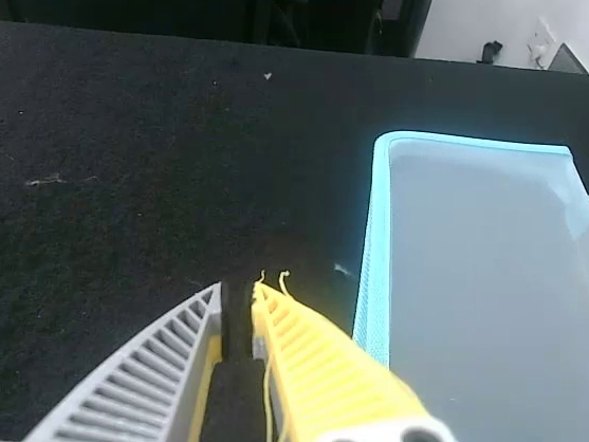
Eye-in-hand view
What is the distance between the spot at pixel (433,328) and the pouch at (480,278), measured point to point? Answer: 46 mm.
Along the viewing direction, how far away is the pouch at (480,278)? Answer: 264 mm.
What distance separates the spot at pixel (520,428) from the camera? Answer: 209 mm.
Give me the range from the camera to the spot at pixel (433,328). Answer: 239 mm.
Need depth of the spot at pixel (526,231) from the camera. Answer: 293 mm.
